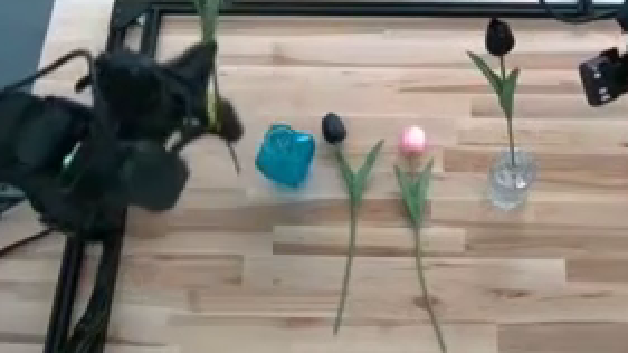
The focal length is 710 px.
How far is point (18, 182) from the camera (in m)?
0.864
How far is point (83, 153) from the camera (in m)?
0.647
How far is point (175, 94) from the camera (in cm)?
72.2
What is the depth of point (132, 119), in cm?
70.2
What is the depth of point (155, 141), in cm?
71.1
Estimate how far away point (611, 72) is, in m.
0.852
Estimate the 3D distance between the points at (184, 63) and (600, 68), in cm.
47.7
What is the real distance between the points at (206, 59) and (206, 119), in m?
0.099
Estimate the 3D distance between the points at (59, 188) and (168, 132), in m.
0.123
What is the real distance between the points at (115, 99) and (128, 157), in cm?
10.5
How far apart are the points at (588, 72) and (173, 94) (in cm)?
47.3
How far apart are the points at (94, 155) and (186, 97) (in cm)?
11.2
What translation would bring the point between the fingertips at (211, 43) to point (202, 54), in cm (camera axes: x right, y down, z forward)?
-0.4, 1.4, -2.0
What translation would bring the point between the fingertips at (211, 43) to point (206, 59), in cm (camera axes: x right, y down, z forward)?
0.0, 1.9, -1.8
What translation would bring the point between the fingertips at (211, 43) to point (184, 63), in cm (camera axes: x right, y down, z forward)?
-2.2, 2.4, -2.6
